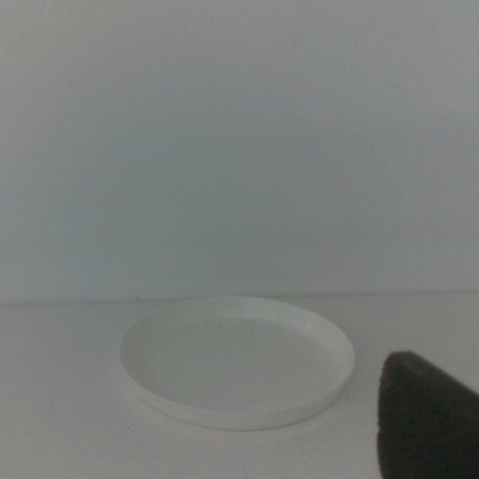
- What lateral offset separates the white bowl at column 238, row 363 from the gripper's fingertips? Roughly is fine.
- That's 0.06 m to the right.
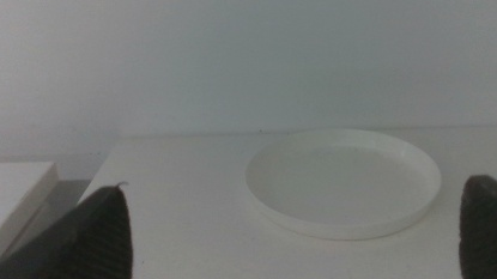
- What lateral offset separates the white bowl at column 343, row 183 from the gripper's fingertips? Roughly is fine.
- That's 0.06 m to the right.
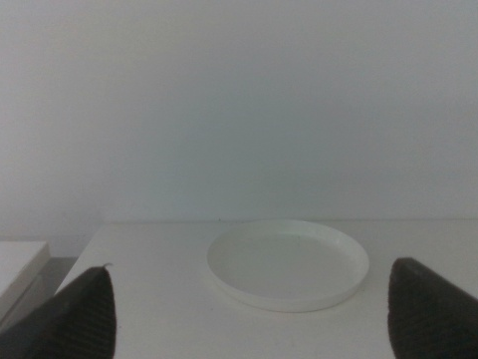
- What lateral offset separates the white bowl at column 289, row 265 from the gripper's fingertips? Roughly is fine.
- That's 0.06 m to the right.
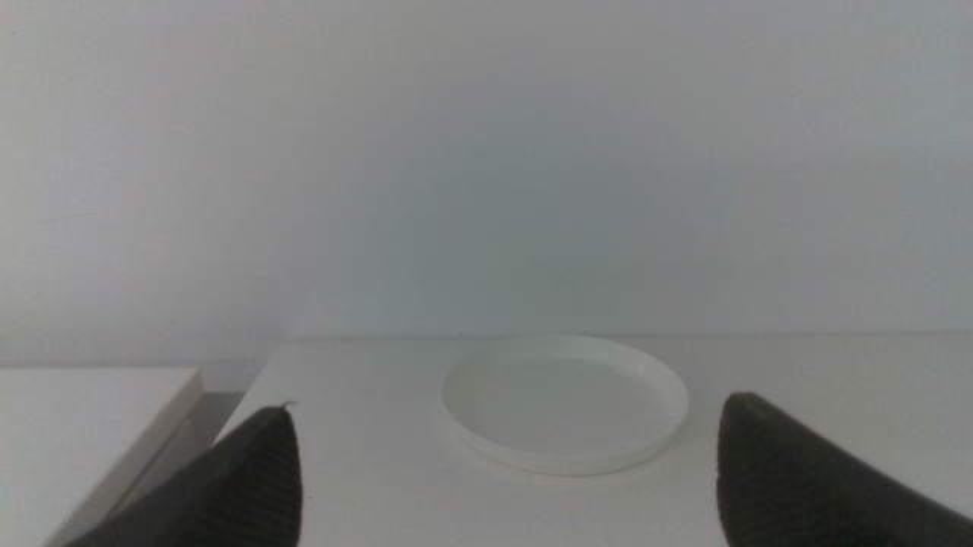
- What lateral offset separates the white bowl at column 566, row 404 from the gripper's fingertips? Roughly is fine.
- That's 0.06 m to the right.
